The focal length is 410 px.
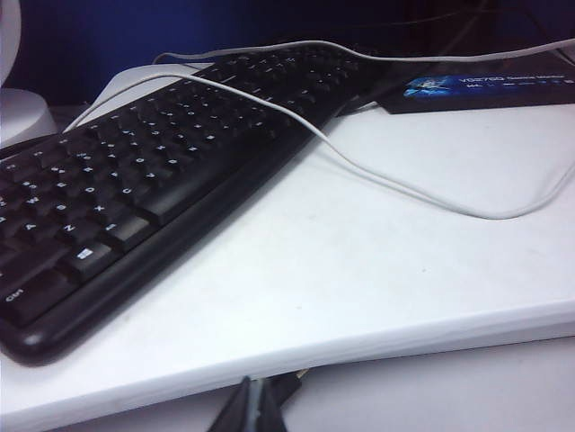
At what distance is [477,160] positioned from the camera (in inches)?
12.00

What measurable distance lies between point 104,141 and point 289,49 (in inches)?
9.07

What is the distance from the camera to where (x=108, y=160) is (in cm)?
25.1

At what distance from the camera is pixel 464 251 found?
0.735 feet

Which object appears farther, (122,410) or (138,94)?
(138,94)

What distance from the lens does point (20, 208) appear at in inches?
8.60

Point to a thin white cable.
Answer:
[404, 188]

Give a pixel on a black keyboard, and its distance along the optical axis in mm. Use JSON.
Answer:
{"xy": [136, 170], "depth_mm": 242}

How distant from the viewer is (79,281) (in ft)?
0.604

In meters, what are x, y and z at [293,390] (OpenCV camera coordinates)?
(-0.001, 0.079, 0.186)

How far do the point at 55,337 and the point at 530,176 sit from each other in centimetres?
29.9

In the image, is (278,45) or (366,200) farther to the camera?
(278,45)

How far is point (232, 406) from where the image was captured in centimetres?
8.3

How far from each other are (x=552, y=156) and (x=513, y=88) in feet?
0.380

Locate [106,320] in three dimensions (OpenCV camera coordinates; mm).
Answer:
(-86, 47, 188)

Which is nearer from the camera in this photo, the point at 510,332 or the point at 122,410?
the point at 122,410

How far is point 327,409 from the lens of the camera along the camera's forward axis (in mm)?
185

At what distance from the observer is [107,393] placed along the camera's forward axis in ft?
0.528

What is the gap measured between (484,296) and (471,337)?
21mm
